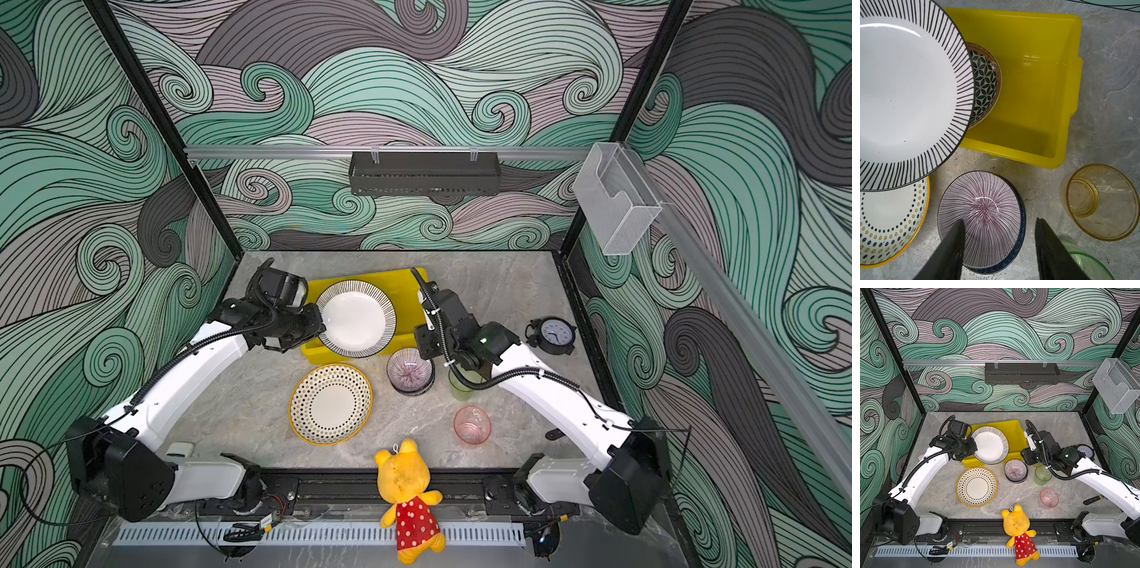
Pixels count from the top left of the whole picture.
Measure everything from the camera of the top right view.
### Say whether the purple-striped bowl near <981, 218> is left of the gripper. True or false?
True

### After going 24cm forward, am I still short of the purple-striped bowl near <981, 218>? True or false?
False

